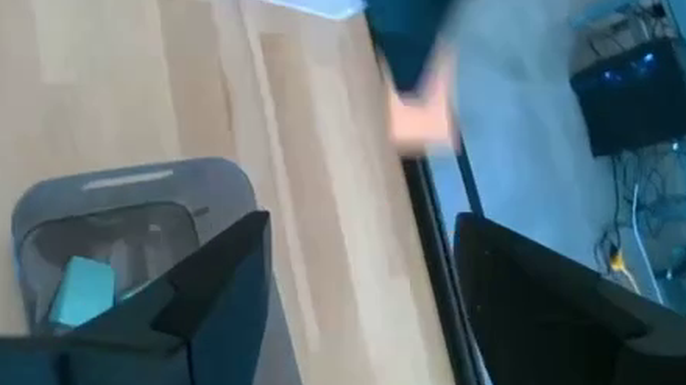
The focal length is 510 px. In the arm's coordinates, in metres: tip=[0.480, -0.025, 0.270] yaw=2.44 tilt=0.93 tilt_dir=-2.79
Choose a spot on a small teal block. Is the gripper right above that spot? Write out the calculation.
Small teal block: at (86, 292)
Where the gripper would land: (85, 332)
Gap right in the picture ≈ -0.009 m
Gap up in the picture ≈ 0.021 m
Picture right, in the arm's axes = (cos(yaw), sin(yaw)) = (cos(2.44), sin(2.44)) = (-0.764, 0.645)
Picture up, in the arm's axes = (-sin(yaw), cos(yaw)) = (-0.645, -0.764)
Move = gap right × picture right + gap up × picture up = -0.009 × (-0.764, 0.645) + 0.021 × (-0.645, -0.764) = (-0.007, -0.022) m
Target = tip + move = (0.480, -0.025) + (-0.007, -0.022) = (0.473, -0.047) m
Distance to move = √((-0.007)² + (-0.022)²) = 0.023 m
Lined up (within 0.02 m)? 0.023 ≥ 0.02, so no
